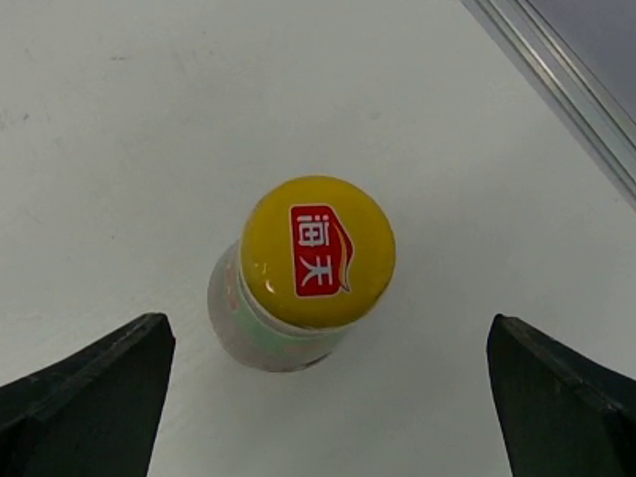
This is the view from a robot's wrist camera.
[request] how far is the hand from the upright yellow-capped bottle at 309,271 at the finger tips
Give it in millimeters. Format: JSON
[reply] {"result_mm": 26}
[request] How far does the TCP still need to travel forward to reach the level of the rail at 617,135? Give it in millimeters. Format: JSON
[reply] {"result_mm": 212}
[request] How far is the rail at 617,135 laterally from where the fingertips are? Give it in millimeters. Format: JSON Positive means right.
[reply] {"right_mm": 173}
